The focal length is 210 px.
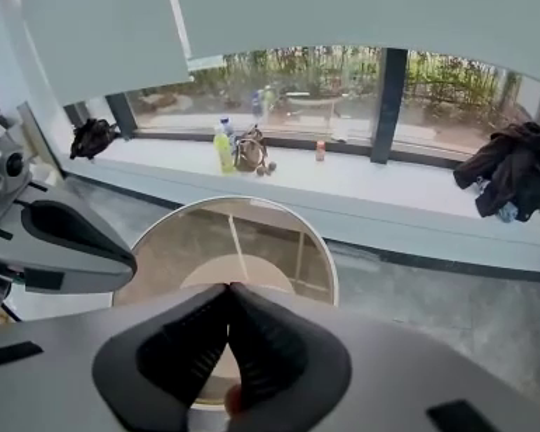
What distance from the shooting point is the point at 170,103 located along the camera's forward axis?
123.6cm

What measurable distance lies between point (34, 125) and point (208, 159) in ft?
8.044

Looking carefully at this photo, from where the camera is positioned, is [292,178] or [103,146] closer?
[292,178]

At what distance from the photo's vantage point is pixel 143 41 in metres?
0.761

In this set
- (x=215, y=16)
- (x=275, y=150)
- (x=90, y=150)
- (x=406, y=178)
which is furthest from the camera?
(x=90, y=150)

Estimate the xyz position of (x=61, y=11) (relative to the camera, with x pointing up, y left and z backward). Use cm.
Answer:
(143.2, 144.9, -60.3)

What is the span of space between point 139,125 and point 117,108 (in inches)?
9.80

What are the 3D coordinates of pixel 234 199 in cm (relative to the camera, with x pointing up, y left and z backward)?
(5.8, 12.8, -77.2)

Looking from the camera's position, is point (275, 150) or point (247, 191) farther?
point (275, 150)

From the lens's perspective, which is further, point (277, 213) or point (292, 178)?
point (292, 178)

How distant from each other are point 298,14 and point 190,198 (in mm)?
1126

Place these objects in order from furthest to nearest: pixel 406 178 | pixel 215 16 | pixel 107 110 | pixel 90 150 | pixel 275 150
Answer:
1. pixel 107 110
2. pixel 90 150
3. pixel 275 150
4. pixel 406 178
5. pixel 215 16

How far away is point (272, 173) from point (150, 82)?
0.902m

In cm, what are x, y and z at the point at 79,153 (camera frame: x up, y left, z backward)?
(46.3, 154.5, -124.2)

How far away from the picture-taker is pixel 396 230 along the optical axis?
945 mm

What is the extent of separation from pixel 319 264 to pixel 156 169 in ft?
3.488

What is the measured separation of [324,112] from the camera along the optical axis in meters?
1.045

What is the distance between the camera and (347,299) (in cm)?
102.7

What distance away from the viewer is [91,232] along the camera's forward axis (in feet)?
0.419

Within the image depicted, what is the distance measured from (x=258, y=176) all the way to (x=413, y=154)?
78.5 cm

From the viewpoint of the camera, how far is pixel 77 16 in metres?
0.641

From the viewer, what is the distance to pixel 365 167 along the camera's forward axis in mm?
997

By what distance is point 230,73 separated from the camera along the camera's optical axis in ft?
3.249
